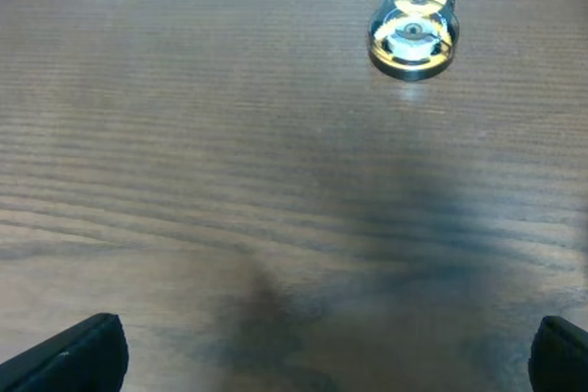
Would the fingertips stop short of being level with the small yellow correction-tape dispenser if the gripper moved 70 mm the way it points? yes
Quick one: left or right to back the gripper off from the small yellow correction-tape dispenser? left
